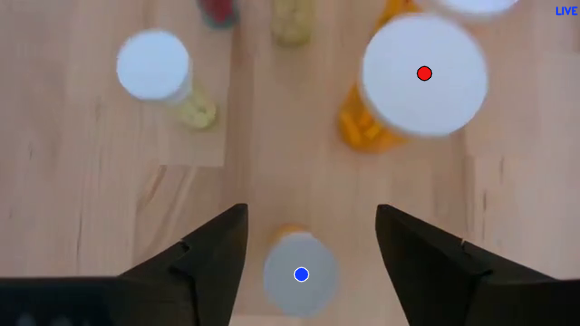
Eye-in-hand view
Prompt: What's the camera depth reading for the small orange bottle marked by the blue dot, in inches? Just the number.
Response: 4.0

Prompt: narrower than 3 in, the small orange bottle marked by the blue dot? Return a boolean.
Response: True

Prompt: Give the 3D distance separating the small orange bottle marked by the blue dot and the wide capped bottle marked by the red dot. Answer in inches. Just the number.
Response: 3.3

